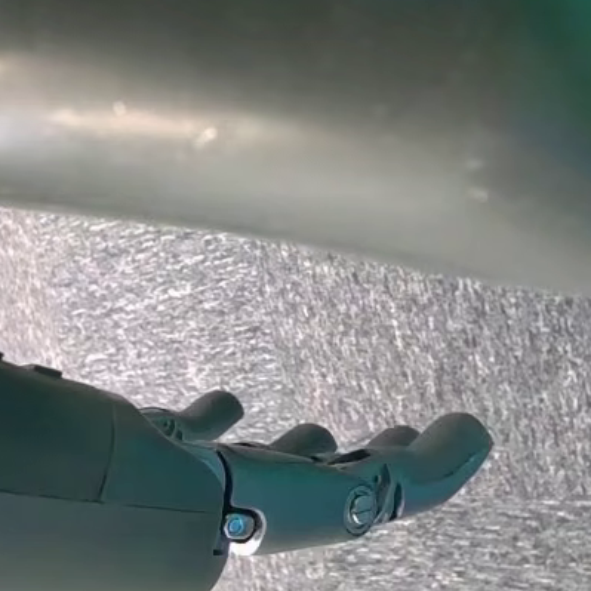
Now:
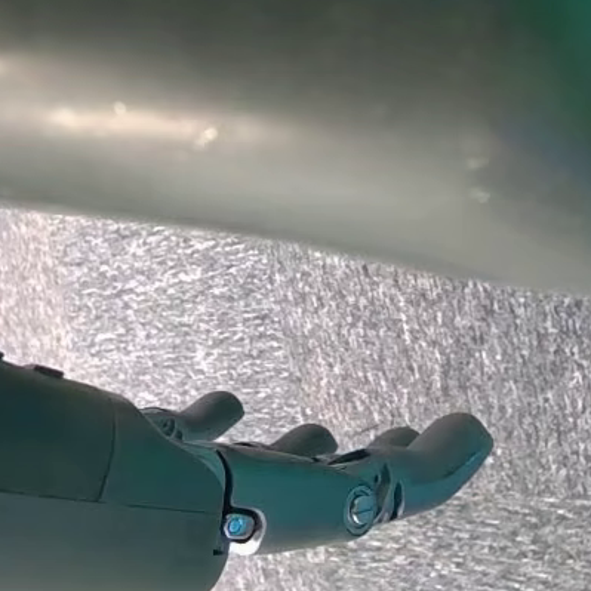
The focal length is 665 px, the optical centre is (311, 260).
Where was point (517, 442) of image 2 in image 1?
[514, 444]
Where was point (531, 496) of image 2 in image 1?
[530, 500]
